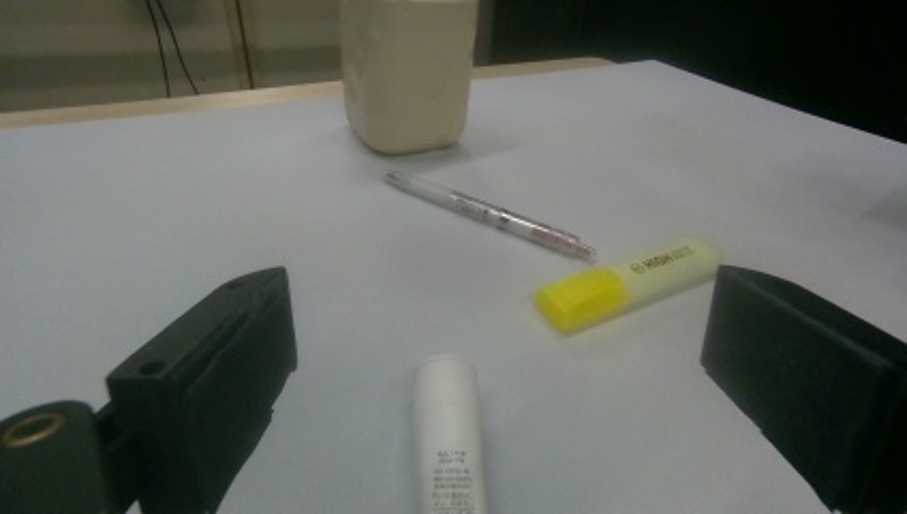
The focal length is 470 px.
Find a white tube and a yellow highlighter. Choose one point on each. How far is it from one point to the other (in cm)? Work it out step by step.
White tube: at (446, 403), depth ≈ 15.7 cm
Yellow highlighter: at (591, 296), depth ≈ 22.4 cm
Offset across the image ≈ 7.5 cm
Depth offset = 22.4 - 15.7 = 6.7 cm
Total distance = √(offset across the image² + depth offset²) = √(7.5² + 6.7²) = 10.1 cm
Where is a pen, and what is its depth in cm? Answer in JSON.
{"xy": [488, 215], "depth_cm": 28.4}
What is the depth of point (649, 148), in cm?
40.6
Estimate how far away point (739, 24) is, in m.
0.943
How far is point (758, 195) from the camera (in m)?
0.353
